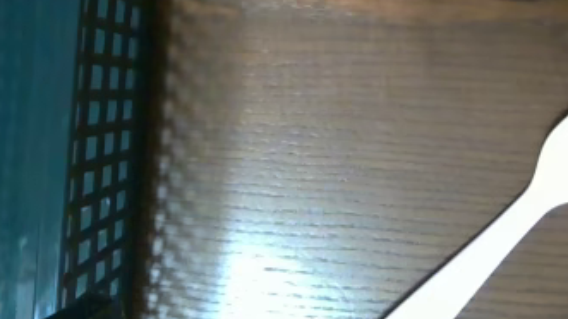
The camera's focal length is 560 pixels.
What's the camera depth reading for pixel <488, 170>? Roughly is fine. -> 9 inches
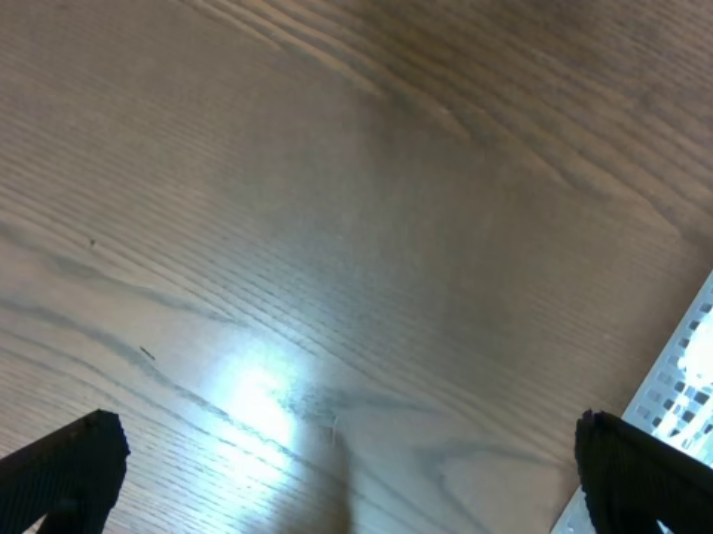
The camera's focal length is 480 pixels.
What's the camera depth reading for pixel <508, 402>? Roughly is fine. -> 14 inches
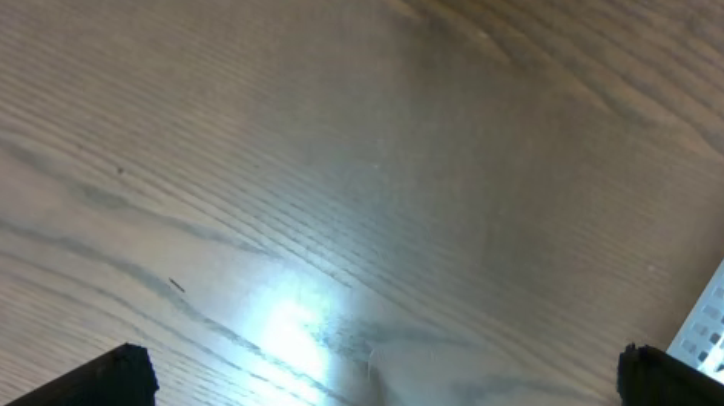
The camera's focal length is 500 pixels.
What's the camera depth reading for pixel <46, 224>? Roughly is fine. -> 14 inches
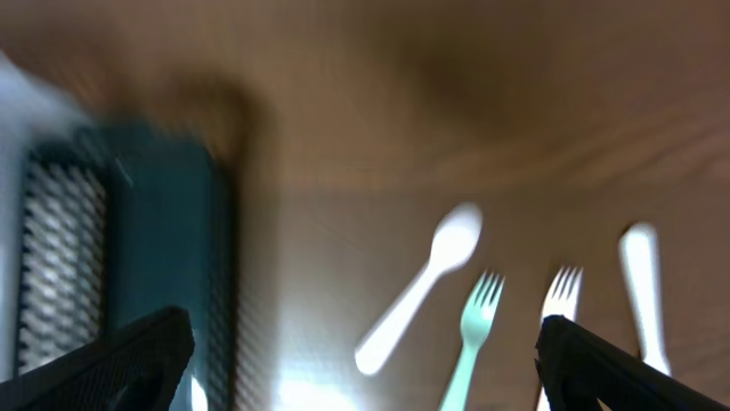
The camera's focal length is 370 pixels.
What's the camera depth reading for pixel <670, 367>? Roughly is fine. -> 12 inches
